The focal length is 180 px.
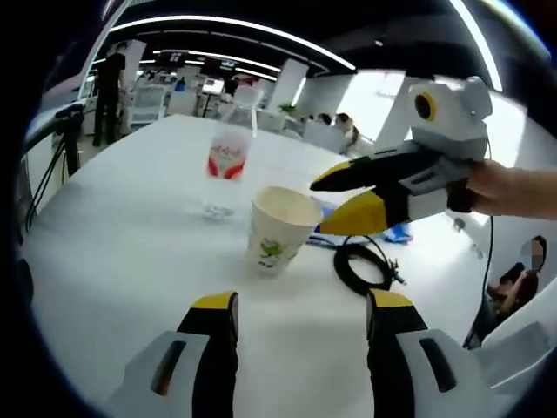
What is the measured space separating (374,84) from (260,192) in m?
4.248

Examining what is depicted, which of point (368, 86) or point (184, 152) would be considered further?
point (368, 86)

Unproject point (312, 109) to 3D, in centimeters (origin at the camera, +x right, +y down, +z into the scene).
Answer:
(48.1, -318.8, 492.1)

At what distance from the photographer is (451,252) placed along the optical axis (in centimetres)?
52.7

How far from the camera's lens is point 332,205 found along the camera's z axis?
1.278 feet

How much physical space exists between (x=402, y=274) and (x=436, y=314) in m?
0.109

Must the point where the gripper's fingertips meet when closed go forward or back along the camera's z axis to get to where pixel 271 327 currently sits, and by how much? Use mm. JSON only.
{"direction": "forward", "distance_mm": 23}

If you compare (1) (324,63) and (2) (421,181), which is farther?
(1) (324,63)

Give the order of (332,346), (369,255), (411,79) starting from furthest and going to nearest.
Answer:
(411,79), (369,255), (332,346)

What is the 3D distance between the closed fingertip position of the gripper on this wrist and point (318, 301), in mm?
87

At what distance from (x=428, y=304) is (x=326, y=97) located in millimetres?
5428

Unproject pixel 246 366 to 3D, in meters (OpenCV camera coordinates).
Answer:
(-0.040, 0.122, 0.108)

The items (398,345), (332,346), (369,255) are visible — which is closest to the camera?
(398,345)

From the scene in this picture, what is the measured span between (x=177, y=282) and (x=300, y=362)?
137 millimetres

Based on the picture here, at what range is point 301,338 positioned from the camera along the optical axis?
0.147 m

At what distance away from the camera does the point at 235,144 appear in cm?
19.0

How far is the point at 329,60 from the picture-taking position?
3.551 m

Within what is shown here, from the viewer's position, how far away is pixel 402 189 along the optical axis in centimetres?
11.2

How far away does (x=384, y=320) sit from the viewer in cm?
7.3

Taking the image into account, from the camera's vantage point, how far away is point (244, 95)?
0.168 metres

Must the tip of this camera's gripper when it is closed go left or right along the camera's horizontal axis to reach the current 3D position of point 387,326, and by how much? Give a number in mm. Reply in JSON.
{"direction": "right", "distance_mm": 45}

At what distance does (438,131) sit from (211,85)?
3463mm

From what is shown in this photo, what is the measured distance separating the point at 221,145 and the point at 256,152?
1.304 ft

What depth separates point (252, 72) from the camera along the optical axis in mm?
4289

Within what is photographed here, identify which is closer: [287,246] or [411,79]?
[287,246]

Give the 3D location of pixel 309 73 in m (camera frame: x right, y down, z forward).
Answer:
(0.410, -4.656, 4.778)

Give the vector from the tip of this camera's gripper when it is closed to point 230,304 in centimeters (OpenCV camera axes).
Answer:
(-3.3, -0.3, -3.9)
